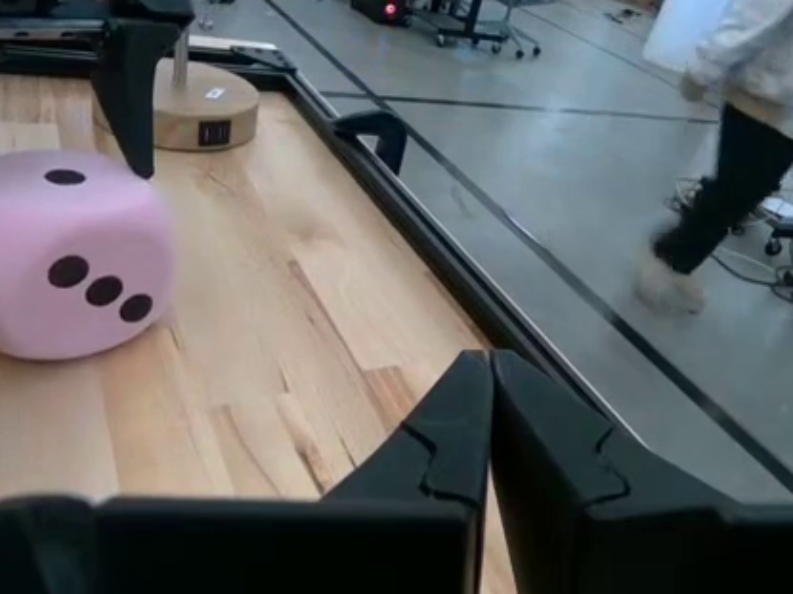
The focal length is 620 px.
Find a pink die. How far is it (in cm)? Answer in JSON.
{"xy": [65, 228], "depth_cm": 26.5}
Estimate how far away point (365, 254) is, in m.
0.456
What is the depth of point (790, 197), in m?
3.366
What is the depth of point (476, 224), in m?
2.485
